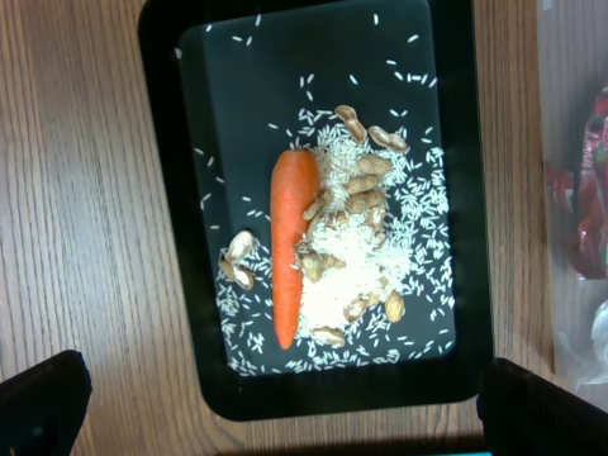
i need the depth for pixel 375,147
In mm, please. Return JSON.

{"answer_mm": 275}

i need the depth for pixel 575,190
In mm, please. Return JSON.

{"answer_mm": 262}

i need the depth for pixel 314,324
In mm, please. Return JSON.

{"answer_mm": 291}

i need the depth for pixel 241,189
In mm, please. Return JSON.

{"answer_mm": 282}

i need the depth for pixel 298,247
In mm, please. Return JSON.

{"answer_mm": 262}

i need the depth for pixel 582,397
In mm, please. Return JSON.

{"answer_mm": 293}

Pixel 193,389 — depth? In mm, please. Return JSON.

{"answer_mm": 308}

